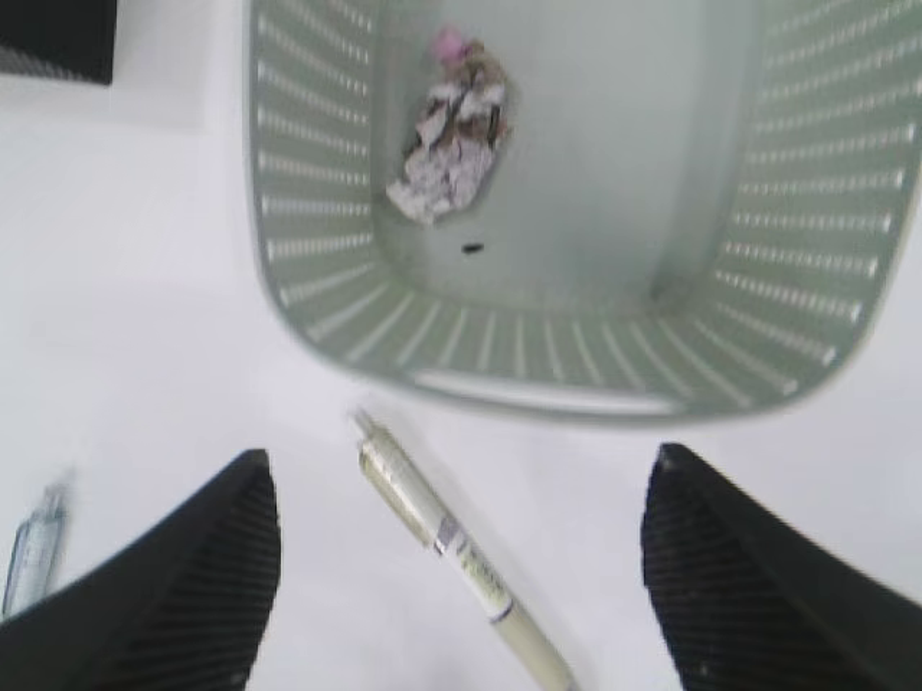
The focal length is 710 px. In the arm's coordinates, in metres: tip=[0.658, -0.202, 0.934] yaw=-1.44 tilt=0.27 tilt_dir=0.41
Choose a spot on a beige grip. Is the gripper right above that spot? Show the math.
Beige grip: at (516, 626)
Going straight down, the gripper lands at: (475, 350)
Offset right in the picture ≈ 0.015 m
Offset up in the picture ≈ -0.111 m
Picture right, in the arm's axes = (cos(yaw), sin(yaw)) = (cos(-1.44), sin(-1.44)) = (0.130, -0.991)
Picture up, in the arm's axes = (-sin(yaw), cos(yaw)) = (0.991, 0.130)
Move = offset right * picture right + offset up * picture up = 0.015 * (0.130, -0.991) + (-0.111) * (0.991, 0.130) = (-0.108, -0.029) m
Target = tip + move = (0.658, -0.202) + (-0.108, -0.029) = (0.550, -0.231) m
Length of the move = sqrt((-0.108)^2 + (-0.029)^2) = 0.112 m
Lined up (within 0.02 m)? 0.112 >= 0.02, so no
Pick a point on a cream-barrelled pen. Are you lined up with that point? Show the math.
Cream-barrelled pen: at (389, 468)
Going straight down, the gripper lands at: (475, 350)
Offset right in the picture ≈ -0.032 m
Offset up in the picture ≈ -0.052 m
Picture right, in the arm's axes = (cos(yaw), sin(yaw)) = (cos(-1.44), sin(-1.44)) = (0.130, -0.991)
Picture up, in the arm's axes = (-sin(yaw), cos(yaw)) = (0.991, 0.130)
Move = offset right * picture right + offset up * picture up = -0.032 * (0.130, -0.991) + (-0.052) * (0.991, 0.130) = (-0.056, 0.025) m
Target = tip + move = (0.658, -0.202) + (-0.056, 0.025) = (0.602, -0.177) m
Length of the move = sqrt((-0.056)^2 + 0.025^2) = 0.061 m
Lined up (within 0.02 m)? 0.061 >= 0.02, so no
